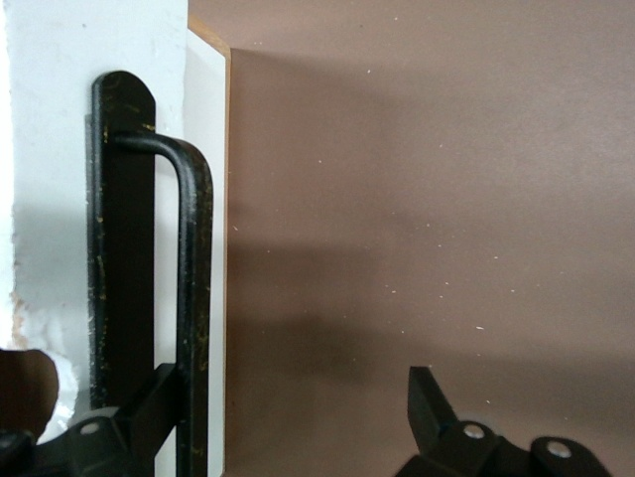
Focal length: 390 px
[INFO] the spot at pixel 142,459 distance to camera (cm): 8.5
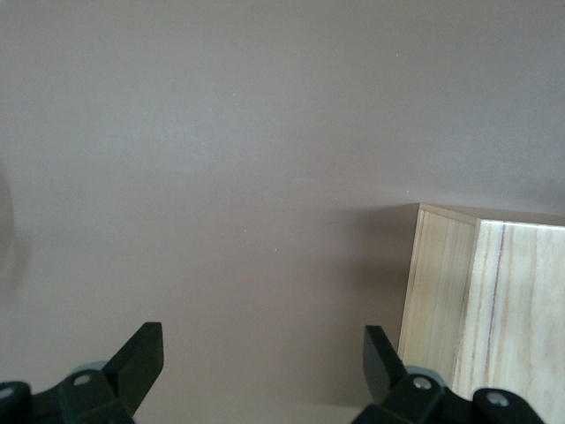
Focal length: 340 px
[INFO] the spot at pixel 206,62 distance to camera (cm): 59.5
